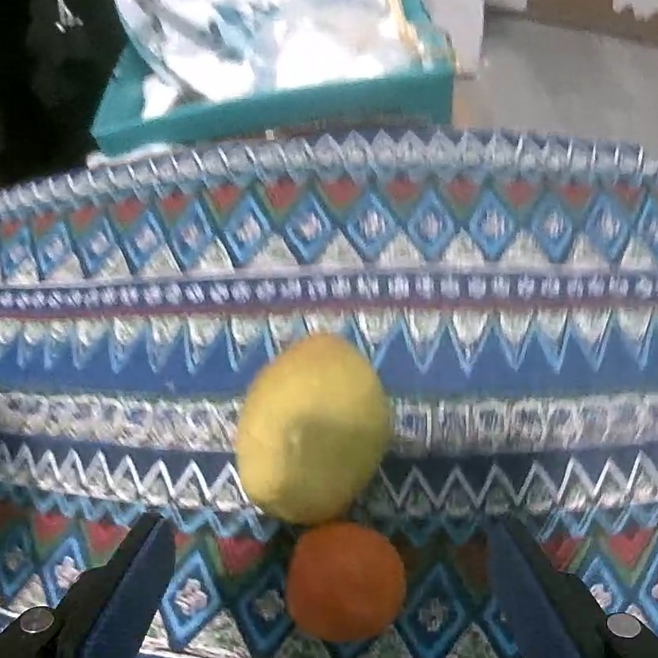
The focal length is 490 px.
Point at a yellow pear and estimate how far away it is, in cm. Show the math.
Position in the image: (313, 428)
Edges: (264, 513), (358, 349)
Size in pixels = √((358 − 264)² + (513 − 349)²) = 189 px
Real size ≈ 7.5 cm
Depth = focal length × real size / size in pixels = 490 × 7.5 / 189 = 19.4 cm
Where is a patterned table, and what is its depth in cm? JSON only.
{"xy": [508, 329], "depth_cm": 24.2}
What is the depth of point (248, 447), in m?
0.187
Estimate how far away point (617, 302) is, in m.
0.235
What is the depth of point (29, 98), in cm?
50.2
